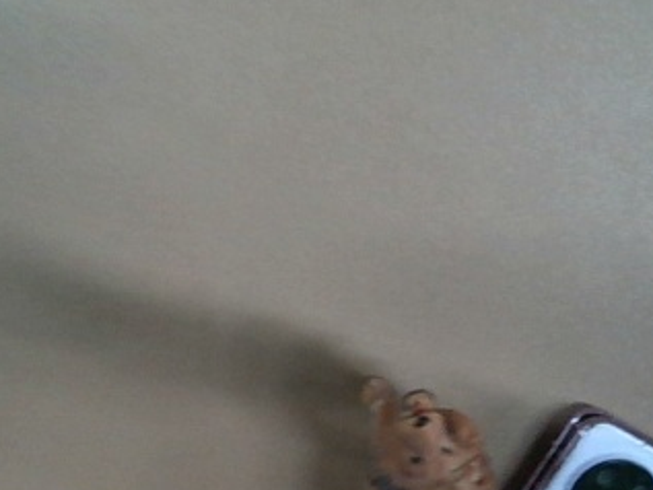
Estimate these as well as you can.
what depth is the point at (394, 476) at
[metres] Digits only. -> 0.201
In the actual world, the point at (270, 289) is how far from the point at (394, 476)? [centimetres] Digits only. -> 8.1
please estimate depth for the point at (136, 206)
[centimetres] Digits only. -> 25.4
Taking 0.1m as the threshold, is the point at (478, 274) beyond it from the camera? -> yes
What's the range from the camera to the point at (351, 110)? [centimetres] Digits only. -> 25.0
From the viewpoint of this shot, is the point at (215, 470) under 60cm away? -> yes
